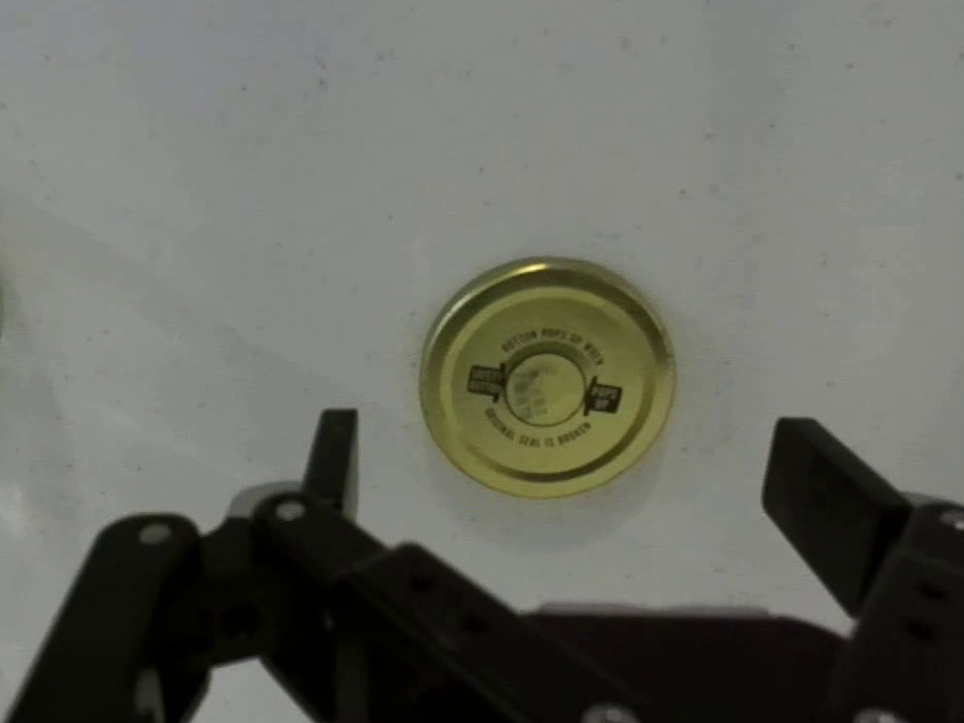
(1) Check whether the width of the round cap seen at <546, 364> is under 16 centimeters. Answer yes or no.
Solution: yes
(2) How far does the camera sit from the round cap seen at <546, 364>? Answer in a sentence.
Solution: From the viewpoint of this photo, the round cap seen at <546, 364> is 19.6 centimeters away.
